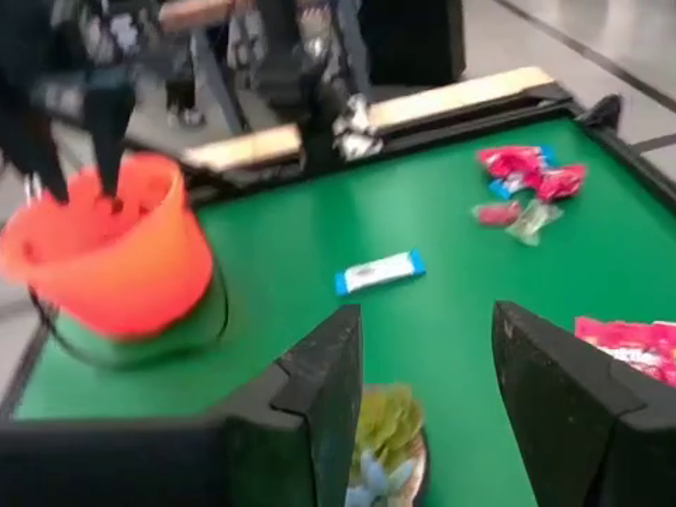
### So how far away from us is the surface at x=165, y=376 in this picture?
around 0.473 m

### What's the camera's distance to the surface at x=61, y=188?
around 0.347 m

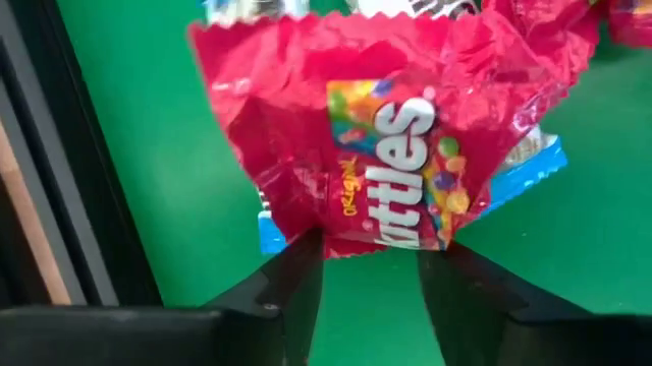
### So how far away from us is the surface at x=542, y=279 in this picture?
around 0.105 m

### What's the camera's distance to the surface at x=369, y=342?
around 0.118 m

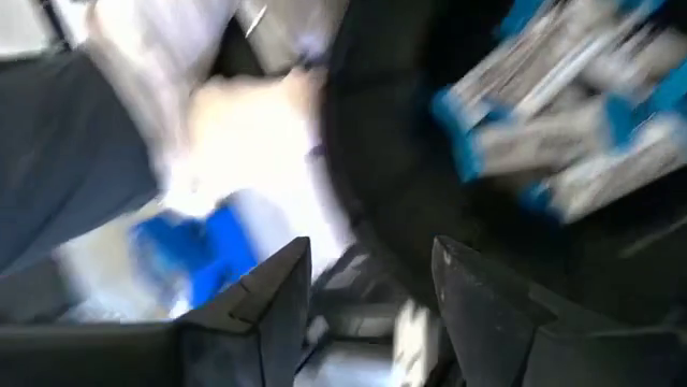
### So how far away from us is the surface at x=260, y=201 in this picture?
around 0.797 m

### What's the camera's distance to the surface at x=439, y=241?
around 0.101 m

